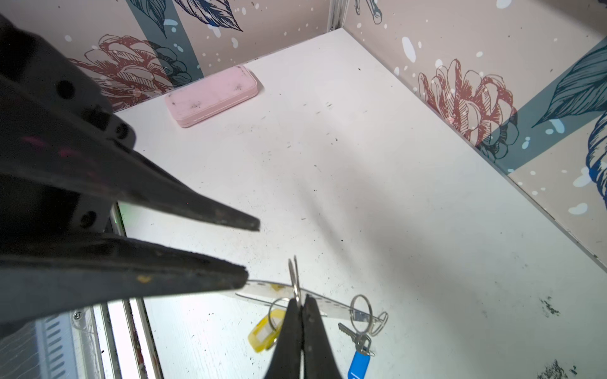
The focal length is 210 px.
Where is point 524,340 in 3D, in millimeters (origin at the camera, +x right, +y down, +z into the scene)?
(350, 229, 336)

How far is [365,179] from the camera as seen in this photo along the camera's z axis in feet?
1.464

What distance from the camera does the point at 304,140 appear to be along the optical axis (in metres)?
0.481

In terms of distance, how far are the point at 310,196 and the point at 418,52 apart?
45.5 centimetres

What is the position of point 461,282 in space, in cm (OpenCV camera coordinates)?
(27.5, 15.7, 36.8)

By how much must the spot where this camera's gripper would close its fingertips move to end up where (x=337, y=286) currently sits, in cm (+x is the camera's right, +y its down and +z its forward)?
(6.0, 10.8, 26.4)

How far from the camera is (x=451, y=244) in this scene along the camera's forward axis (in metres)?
0.396

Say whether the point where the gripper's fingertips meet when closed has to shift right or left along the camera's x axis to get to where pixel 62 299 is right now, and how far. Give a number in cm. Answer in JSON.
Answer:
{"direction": "left", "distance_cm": 5.8}

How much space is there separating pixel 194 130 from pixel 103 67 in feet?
0.811

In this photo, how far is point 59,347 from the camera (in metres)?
0.309

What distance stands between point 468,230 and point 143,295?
0.506m

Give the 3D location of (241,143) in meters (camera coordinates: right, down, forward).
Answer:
(-0.135, -0.088, 0.471)

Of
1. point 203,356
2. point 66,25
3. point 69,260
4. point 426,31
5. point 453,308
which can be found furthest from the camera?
point 426,31

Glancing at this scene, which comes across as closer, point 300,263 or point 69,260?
point 69,260

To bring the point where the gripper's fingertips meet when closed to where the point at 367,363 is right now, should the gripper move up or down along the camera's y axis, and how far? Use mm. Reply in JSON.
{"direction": "down", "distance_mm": 194}

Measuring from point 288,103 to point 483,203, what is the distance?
47.1 centimetres

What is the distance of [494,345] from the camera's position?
332mm

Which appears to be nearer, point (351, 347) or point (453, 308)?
point (351, 347)

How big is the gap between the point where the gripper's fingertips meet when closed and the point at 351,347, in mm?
300

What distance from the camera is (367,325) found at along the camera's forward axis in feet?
1.099

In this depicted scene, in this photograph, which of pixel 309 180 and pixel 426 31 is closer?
pixel 309 180

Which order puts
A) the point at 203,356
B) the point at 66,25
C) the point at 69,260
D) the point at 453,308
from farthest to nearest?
the point at 66,25
the point at 453,308
the point at 203,356
the point at 69,260

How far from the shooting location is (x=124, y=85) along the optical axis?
1.726ft

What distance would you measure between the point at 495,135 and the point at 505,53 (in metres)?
0.157

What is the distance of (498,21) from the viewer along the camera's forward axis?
0.400 meters

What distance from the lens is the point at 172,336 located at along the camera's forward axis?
0.321 meters

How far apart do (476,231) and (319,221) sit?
0.303m
